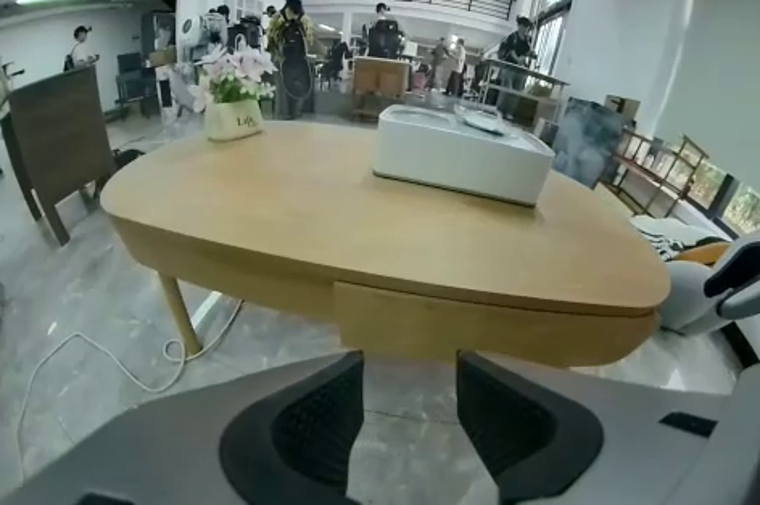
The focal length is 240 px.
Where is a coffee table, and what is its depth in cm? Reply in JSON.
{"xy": [359, 209], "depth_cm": 27.5}
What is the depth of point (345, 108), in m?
3.195
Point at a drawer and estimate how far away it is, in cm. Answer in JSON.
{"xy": [433, 319], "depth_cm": 21.3}
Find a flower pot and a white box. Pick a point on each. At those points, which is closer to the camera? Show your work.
Flower pot: at (234, 114), depth ≈ 41.3 cm
White box: at (462, 150), depth ≈ 32.1 cm
Compare the depths: 32.1 < 41.3
Answer: white box
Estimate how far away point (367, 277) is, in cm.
19.9
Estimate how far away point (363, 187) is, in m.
0.325
